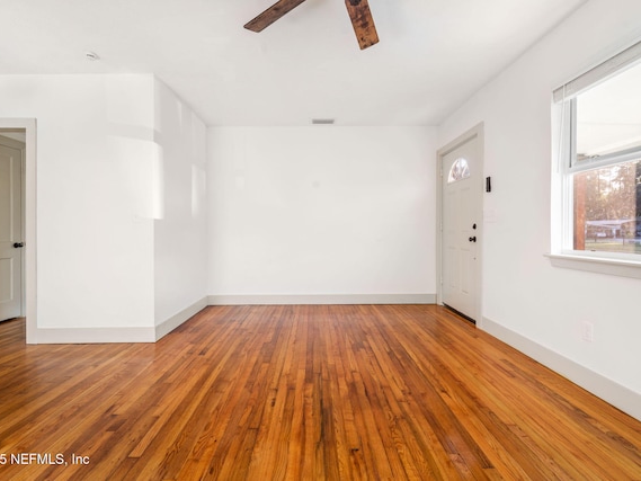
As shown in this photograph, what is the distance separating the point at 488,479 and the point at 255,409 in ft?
4.06

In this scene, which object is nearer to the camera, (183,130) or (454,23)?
(454,23)

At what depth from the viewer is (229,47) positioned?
269 centimetres

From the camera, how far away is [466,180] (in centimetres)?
385

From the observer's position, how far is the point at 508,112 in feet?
9.74

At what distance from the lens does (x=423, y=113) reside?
13.7ft

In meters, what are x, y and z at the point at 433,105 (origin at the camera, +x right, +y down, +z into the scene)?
(1.41, -1.69, 3.90)

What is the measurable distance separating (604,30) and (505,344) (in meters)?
2.52

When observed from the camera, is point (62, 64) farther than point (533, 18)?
Yes

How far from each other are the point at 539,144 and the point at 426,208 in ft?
7.05

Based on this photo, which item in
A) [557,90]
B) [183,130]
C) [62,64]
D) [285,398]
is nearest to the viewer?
[285,398]

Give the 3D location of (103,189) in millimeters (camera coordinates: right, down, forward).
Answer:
(-2146, -502, 3141)

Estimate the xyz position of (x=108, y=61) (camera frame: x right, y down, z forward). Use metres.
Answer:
(-1.94, -1.64, 2.91)

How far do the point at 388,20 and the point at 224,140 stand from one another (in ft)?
10.1

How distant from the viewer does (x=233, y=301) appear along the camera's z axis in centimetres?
472

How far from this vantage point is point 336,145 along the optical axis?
4.71m

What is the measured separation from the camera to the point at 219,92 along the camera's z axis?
11.7 feet

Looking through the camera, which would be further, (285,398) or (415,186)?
(415,186)

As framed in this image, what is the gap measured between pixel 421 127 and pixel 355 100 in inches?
56.3

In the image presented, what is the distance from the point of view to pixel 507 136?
2.99 metres

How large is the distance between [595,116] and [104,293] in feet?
14.4

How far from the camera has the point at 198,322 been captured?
12.5 feet

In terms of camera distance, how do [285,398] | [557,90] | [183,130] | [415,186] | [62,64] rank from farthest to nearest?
[415,186]
[183,130]
[62,64]
[557,90]
[285,398]
